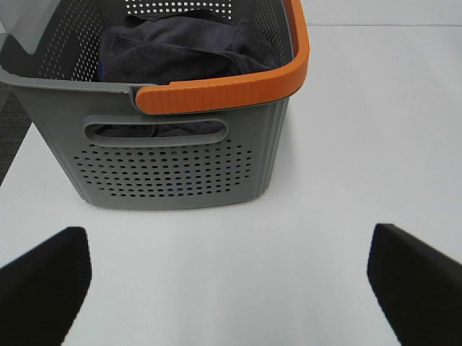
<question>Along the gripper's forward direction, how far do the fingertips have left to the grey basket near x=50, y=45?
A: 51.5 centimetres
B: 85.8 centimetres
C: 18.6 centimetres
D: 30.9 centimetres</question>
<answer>D</answer>
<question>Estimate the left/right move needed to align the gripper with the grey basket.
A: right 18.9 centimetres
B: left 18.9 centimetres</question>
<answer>B</answer>
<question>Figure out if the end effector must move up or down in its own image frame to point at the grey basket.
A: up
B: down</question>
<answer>A</answer>
